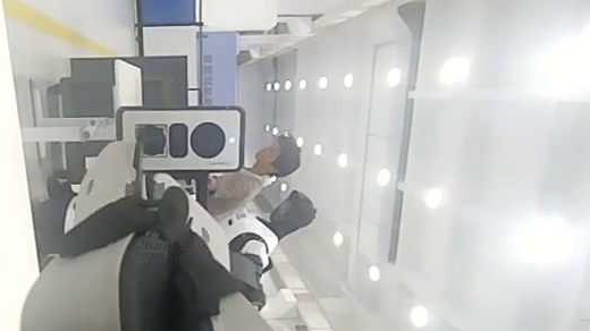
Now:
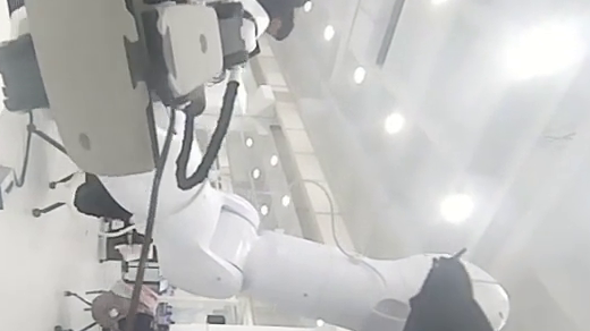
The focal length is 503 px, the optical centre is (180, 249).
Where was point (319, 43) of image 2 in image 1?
[330, 247]
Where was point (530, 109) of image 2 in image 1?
[554, 294]
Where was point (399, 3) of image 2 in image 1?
[398, 210]
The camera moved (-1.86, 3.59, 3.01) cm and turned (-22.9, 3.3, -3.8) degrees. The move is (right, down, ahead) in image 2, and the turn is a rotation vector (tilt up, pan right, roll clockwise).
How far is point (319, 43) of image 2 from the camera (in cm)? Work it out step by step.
Match in image 1: (330, 247)
Lens distortion: small
Corrected for the turn = (330, 247) rotated by (22.9, -3.3, 3.8) degrees = (316, 46)
Shift in x = 316 - 319 = -3 px, too small to triangulate
Depth ≈ 657.6 cm
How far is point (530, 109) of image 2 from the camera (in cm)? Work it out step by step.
Match in image 1: (554, 294)
Lens distortion: small
Corrected for the turn = (554, 294) rotated by (22.9, -3.3, 3.8) degrees = (526, 115)
Shift in y = 115 - 109 = 6 px, too small to triangulate
Depth ≈ 444.8 cm
